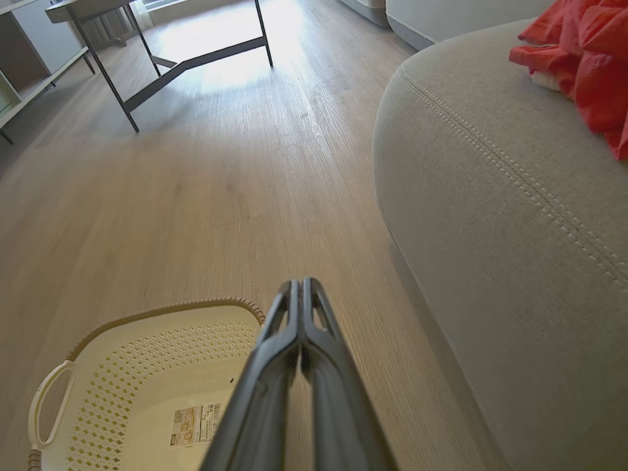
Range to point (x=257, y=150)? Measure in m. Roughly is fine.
Looks like 1.02 m.
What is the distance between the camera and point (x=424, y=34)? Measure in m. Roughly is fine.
The depth is 1.09 m.
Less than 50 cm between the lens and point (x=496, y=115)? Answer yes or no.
yes
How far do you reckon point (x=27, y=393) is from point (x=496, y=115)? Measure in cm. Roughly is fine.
Straight line: 86 cm.
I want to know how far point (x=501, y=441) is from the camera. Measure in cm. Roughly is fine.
I'd say 30 cm.
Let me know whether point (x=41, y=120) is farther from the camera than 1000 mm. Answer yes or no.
yes
